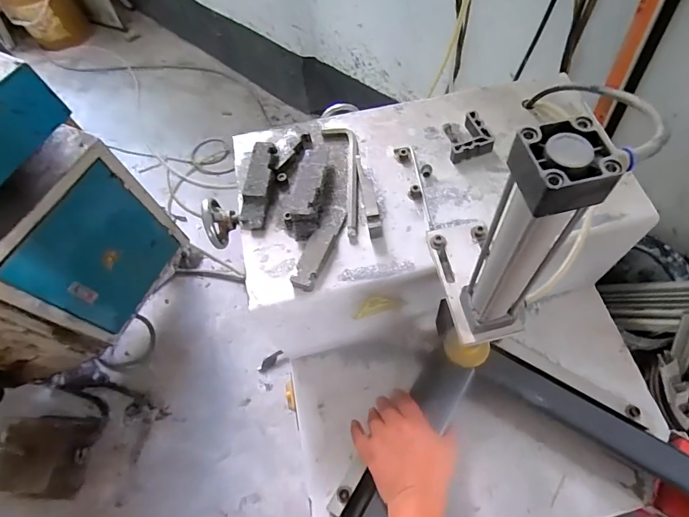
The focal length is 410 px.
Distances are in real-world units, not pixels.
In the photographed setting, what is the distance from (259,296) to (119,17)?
8.218 ft

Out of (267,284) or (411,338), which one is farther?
(411,338)

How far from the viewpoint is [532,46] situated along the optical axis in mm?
950

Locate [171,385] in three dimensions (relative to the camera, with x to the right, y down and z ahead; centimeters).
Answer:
(-53.5, 39.7, 136.7)

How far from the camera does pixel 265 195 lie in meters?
0.513

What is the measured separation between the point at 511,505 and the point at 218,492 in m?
1.001

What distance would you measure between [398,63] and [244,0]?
2.334ft

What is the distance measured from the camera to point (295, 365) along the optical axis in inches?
24.60

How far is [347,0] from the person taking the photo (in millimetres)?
1325

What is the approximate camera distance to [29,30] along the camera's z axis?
2.165 m

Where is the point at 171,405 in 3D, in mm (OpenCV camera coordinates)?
(-527, 457, 1351)

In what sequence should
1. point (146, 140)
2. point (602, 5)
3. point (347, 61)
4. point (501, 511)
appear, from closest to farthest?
point (501, 511) < point (602, 5) < point (347, 61) < point (146, 140)

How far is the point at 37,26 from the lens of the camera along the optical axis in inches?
85.01

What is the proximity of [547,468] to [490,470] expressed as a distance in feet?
0.250

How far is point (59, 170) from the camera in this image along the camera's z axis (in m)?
0.900

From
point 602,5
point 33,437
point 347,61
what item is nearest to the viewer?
point 602,5

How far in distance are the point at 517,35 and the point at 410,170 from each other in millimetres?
729

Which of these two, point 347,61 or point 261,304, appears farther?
point 347,61

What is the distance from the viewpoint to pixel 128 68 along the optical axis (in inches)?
84.13

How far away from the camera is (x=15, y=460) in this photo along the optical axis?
1256mm

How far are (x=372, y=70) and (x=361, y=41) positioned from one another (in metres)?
0.108

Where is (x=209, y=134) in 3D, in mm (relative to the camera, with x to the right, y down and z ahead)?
(-612, -574, 1996)

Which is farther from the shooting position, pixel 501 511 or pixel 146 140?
pixel 146 140
